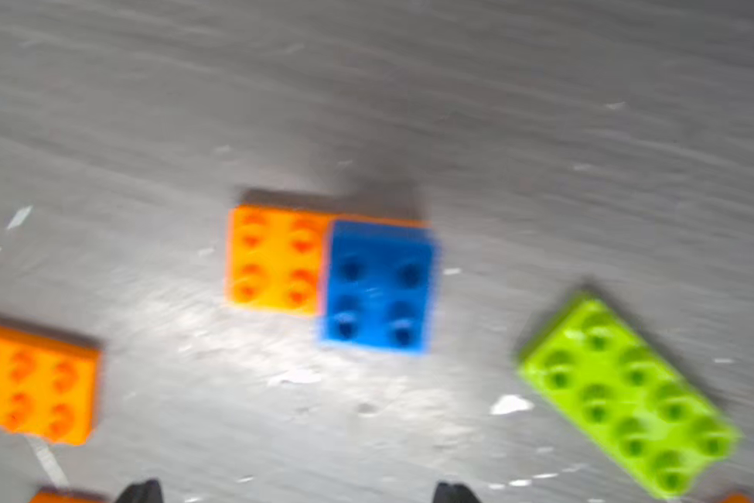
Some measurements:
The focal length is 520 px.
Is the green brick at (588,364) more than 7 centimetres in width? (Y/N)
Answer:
N
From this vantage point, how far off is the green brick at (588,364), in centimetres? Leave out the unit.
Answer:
16.2
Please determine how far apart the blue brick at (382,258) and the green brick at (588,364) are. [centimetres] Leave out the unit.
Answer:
7.7
